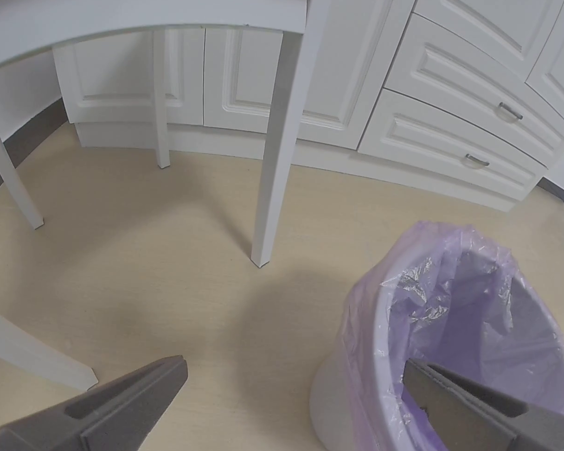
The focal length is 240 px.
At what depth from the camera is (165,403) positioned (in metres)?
0.072

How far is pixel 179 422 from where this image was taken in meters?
0.234

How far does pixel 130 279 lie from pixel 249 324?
0.215 metres

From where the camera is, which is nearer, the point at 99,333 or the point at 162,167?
the point at 99,333

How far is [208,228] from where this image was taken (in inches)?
18.26

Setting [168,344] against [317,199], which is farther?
[317,199]

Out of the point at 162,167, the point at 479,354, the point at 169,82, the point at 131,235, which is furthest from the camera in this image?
the point at 162,167

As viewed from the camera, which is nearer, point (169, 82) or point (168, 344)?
point (168, 344)

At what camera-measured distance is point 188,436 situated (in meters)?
0.224

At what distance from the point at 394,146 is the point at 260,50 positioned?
417 mm

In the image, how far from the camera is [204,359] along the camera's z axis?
29.8 centimetres

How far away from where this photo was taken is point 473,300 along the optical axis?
187mm

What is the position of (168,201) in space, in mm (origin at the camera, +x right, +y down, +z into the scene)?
(-247, -54, 496)

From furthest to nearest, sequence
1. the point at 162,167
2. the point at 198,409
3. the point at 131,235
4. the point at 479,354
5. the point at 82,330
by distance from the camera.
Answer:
the point at 162,167 → the point at 131,235 → the point at 82,330 → the point at 198,409 → the point at 479,354

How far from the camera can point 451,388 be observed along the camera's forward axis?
53mm

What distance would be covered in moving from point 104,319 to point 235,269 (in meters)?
0.229

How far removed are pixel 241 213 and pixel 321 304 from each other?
0.249m

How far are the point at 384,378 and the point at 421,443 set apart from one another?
0.136 ft

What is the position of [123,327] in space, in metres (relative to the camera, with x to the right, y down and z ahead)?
(-0.239, 0.148, 0.303)

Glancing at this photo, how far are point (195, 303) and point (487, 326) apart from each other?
0.381 metres

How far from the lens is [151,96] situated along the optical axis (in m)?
0.443

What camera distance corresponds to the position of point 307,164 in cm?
67.8

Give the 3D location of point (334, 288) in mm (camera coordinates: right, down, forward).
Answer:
(94, 113, 418)
